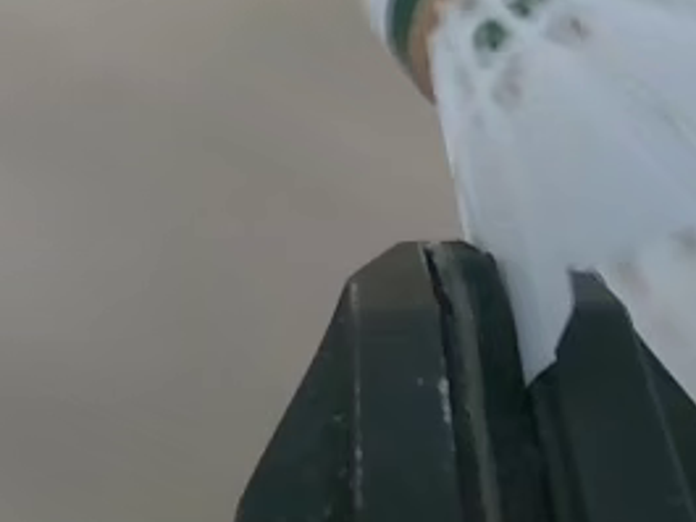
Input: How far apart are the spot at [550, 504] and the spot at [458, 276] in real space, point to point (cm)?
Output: It's about 2 cm.
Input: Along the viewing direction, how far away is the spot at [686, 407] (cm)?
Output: That's 7 cm.
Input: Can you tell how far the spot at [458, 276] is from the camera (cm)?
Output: 8 cm or so.
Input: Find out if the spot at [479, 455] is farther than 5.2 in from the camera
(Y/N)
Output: N
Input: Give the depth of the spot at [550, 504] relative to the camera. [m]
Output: Estimated at 0.06 m.
